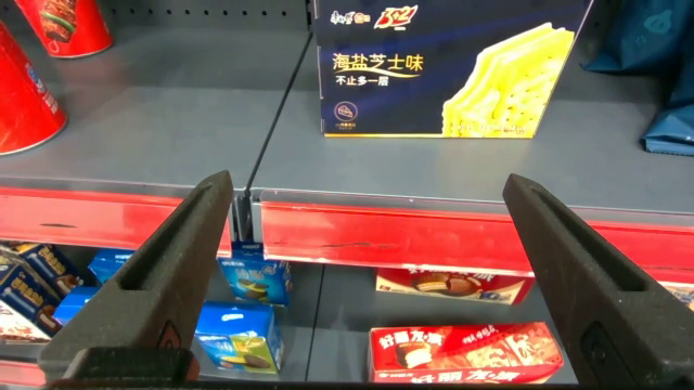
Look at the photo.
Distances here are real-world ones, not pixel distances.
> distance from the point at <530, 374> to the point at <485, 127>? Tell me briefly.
They're about 34.3 centimeters apart.
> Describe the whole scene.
Gray shelves with red front edges hold packaged goods, with a large dark blue box picturing crackers and red cylindrical containers on the upper shelf. Red and blue packages sit on the level below. Two dark gripper fingers reach in from the left and right sides.
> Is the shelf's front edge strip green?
No, the strip along the shelf's front edge is red.
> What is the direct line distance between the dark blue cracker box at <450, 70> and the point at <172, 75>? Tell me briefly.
Straight line: 26.8 centimeters.
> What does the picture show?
A dark two-finger gripper is in front of store-style shelves holding packaged snacks.
